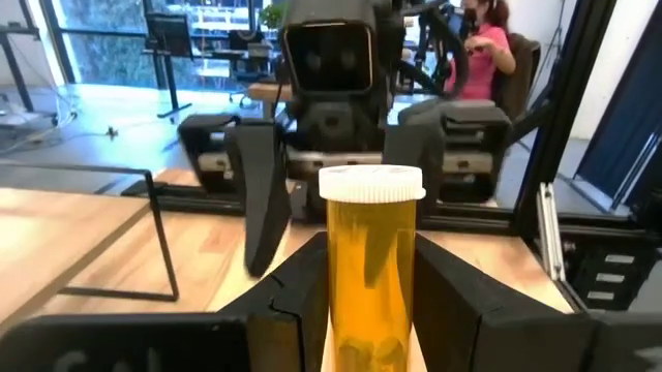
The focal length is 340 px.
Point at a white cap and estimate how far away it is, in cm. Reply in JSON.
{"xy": [353, 184], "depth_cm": 7.1}
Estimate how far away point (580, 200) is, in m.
2.622
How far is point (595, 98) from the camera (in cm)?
297.4
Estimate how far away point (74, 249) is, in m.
0.281
